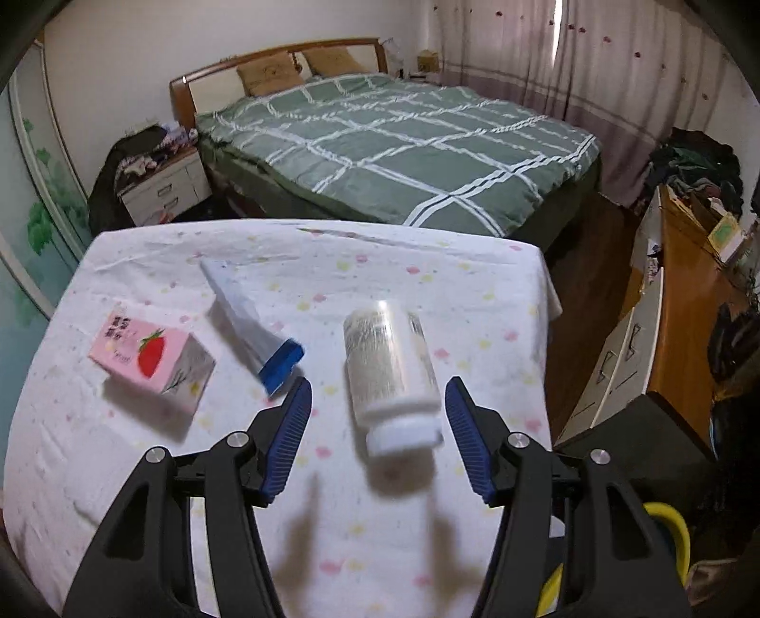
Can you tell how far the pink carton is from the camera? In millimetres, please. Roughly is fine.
approximately 148 millimetres
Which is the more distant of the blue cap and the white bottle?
the blue cap
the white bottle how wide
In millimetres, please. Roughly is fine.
approximately 46 millimetres
